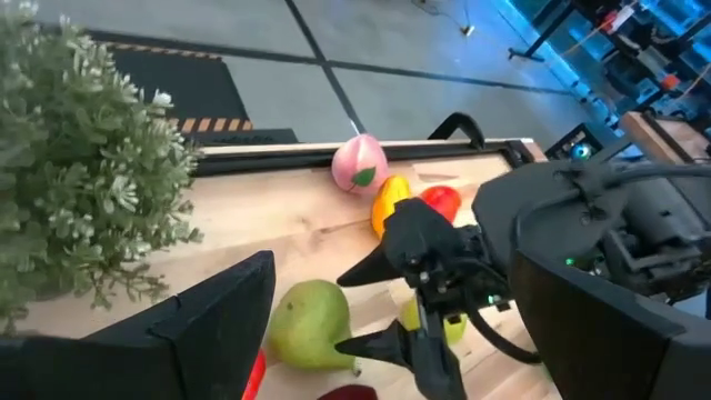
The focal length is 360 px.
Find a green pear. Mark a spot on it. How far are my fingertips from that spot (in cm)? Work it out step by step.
Where the fingertips would meet: at (392, 266), depth ≈ 11.0 cm
Green pear: at (309, 326), depth ≈ 32.4 cm
Forward = object depth − fingertip depth = 32.4 − 11.0 = 21.4 cm
Right of the fingertips ≈ -5.5 cm
Down from the fingertips ≈ 9.1 cm
Straight-line distance = √(forward² + right² + down²) = √(21.4² + (-5.5)² + 9.1²) = 23.9 cm
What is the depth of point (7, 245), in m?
0.17
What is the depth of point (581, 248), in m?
0.19
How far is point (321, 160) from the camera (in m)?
0.52
